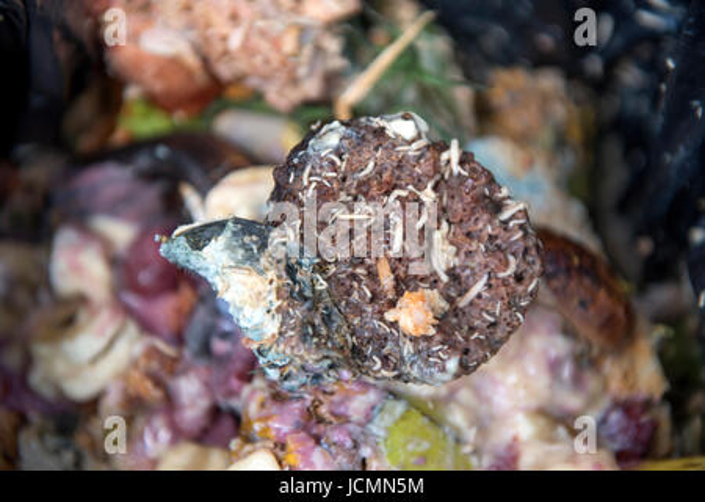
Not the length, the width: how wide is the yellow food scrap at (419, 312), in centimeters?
around 1.3 cm

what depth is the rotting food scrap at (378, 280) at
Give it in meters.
around 0.188 m

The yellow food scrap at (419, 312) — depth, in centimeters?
around 18.4 cm

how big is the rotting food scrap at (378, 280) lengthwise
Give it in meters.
around 0.080 m

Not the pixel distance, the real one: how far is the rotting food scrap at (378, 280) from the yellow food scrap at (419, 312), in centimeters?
around 1.2 cm

